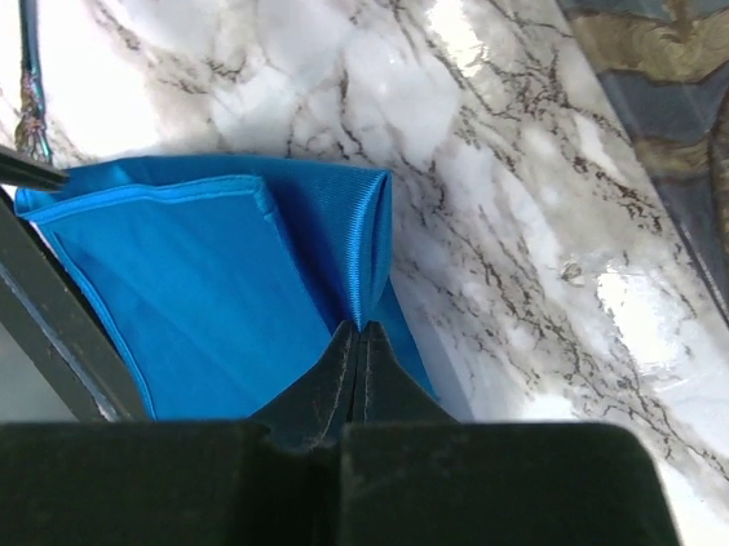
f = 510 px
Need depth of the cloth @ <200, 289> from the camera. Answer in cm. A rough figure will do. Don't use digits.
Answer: twenty-five centimetres
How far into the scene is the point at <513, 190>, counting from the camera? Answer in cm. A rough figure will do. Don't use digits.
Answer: fifteen centimetres
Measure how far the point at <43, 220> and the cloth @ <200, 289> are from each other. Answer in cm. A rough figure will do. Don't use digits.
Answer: ten centimetres
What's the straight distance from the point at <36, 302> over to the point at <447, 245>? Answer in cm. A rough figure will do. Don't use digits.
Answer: thirty-two centimetres
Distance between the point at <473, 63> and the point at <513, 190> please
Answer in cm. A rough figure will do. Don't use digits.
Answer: four centimetres
